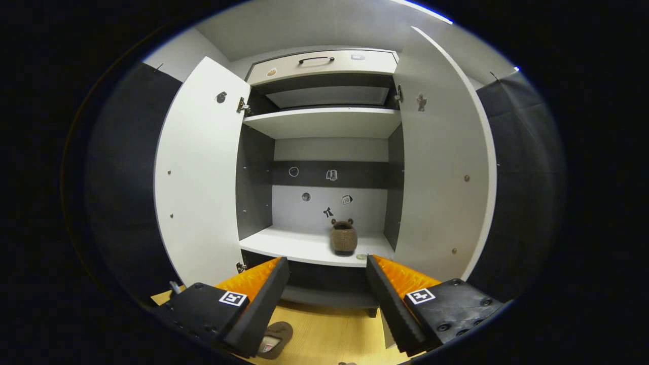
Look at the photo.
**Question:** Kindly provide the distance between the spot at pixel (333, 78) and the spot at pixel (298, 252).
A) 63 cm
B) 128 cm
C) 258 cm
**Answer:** A) 63 cm

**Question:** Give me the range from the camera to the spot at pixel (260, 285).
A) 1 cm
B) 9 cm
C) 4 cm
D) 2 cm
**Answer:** B) 9 cm

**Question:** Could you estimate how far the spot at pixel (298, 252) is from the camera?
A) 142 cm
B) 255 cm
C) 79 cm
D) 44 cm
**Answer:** D) 44 cm

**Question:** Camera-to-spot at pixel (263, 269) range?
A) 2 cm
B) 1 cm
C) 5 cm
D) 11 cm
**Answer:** D) 11 cm

